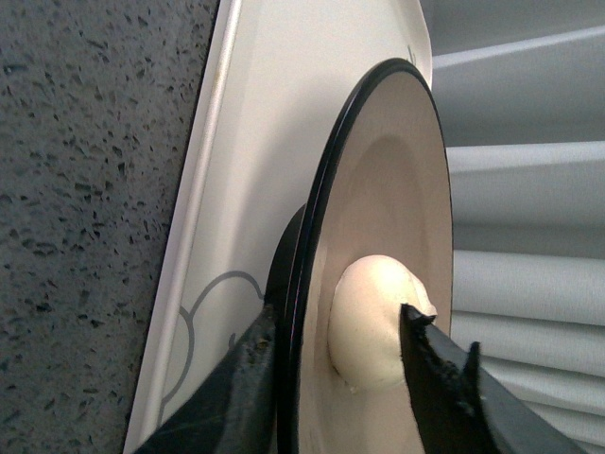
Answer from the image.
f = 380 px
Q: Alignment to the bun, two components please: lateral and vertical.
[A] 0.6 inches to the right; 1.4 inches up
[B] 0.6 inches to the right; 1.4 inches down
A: B
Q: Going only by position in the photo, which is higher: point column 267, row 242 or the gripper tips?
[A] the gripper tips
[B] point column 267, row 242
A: B
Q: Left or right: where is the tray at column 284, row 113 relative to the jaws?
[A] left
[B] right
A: A
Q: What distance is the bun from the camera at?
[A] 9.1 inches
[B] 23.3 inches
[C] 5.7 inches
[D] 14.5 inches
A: C
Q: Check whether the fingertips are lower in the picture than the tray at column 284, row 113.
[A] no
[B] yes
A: B
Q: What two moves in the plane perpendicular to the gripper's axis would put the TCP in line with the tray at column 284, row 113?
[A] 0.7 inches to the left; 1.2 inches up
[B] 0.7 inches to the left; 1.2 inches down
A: A
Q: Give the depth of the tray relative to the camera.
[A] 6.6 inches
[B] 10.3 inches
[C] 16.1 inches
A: A
